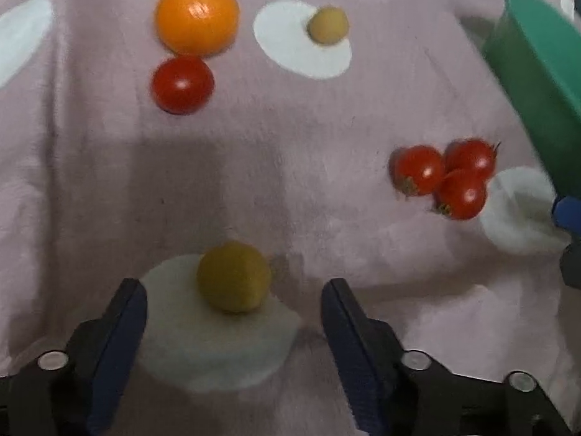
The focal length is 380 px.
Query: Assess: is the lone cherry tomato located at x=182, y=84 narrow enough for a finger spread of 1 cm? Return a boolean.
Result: False
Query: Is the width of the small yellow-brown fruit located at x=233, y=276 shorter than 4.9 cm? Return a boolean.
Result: True
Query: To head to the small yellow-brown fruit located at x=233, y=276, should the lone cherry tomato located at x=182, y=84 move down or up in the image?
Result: Down
